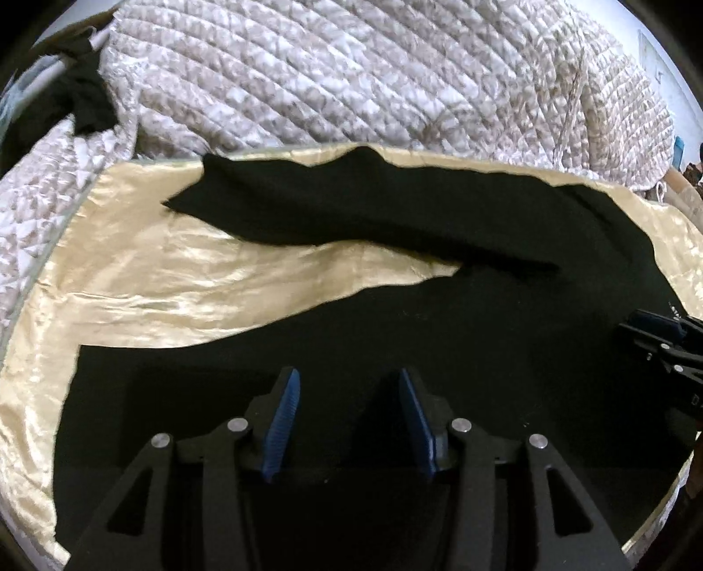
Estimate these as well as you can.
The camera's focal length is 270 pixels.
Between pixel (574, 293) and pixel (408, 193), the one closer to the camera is pixel (574, 293).
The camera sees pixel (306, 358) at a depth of 133 mm.
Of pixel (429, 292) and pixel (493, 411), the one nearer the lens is pixel (493, 411).
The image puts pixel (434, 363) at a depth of 129 mm.
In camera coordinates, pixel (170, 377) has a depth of 125 mm.
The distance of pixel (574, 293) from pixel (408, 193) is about 157 mm.
